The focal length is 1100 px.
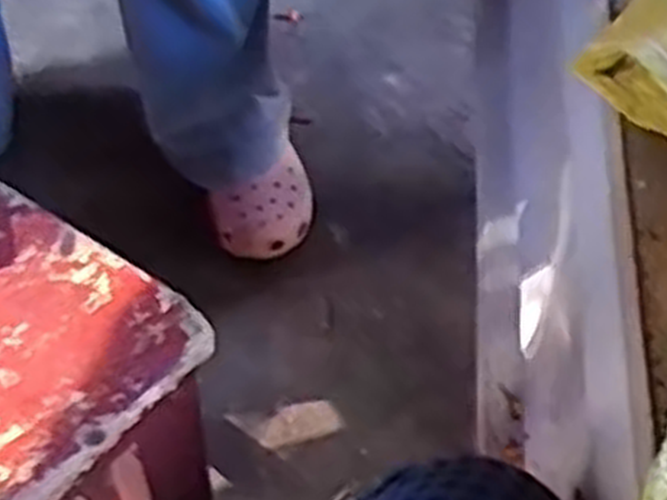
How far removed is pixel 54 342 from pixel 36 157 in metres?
0.760

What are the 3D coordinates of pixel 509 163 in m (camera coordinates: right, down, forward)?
(0.136, -0.067, 0.851)

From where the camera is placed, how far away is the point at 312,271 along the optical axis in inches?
46.66

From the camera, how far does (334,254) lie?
3.957 ft

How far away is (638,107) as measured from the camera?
1.880 feet

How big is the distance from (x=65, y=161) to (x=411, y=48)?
45.2 cm

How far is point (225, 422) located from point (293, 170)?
0.991 ft

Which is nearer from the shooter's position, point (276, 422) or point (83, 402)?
point (83, 402)

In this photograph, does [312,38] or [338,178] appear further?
[312,38]

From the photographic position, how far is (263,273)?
1169mm

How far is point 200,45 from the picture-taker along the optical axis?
110.4 cm

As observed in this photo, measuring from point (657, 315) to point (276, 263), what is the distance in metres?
0.725

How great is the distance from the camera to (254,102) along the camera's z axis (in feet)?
3.908

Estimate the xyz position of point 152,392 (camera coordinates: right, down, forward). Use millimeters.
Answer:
(-86, 68, 524)

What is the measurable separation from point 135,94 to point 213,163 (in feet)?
0.490

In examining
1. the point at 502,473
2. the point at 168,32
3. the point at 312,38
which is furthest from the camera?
the point at 312,38

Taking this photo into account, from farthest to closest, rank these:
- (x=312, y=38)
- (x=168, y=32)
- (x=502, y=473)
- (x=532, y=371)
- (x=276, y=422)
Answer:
(x=312, y=38) → (x=168, y=32) → (x=276, y=422) → (x=532, y=371) → (x=502, y=473)

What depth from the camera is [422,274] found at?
119.3cm

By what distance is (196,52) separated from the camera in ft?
3.657

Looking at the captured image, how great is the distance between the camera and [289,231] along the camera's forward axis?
119.1 cm

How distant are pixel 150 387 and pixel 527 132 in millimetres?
415

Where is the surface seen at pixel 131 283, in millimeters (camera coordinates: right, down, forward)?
(-103, 17, 566)
